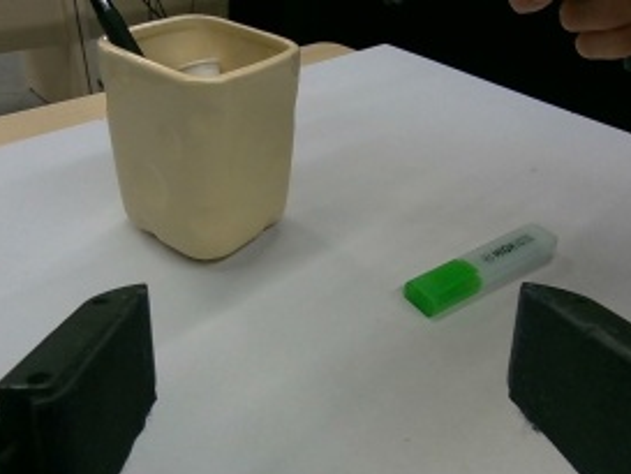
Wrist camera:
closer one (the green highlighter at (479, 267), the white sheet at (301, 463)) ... the white sheet
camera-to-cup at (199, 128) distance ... 24.5 cm
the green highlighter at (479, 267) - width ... 2.6 cm
